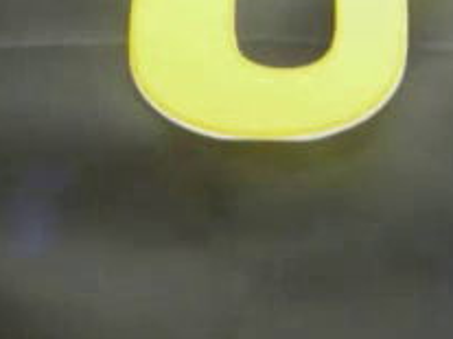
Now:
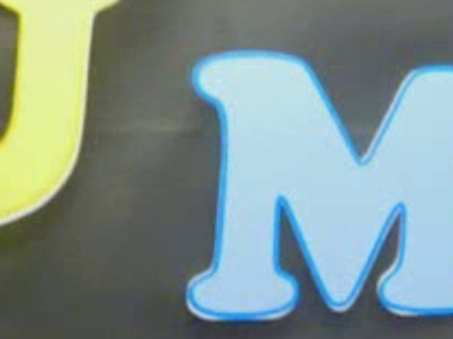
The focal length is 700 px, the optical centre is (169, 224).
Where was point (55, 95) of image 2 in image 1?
[376, 9]
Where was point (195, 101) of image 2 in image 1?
out of view
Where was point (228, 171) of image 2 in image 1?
out of view
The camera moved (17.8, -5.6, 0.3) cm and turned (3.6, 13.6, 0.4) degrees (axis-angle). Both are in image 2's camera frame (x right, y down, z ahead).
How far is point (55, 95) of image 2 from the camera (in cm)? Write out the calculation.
Same point in image 1: (376, 9)
Lens distortion: too large to triangulate
Depth by eye ≈ 78.3 cm
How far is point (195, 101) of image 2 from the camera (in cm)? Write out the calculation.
Same point in image 1: out of view, so can't triangulate
Depth by eye ≈ 80.3 cm
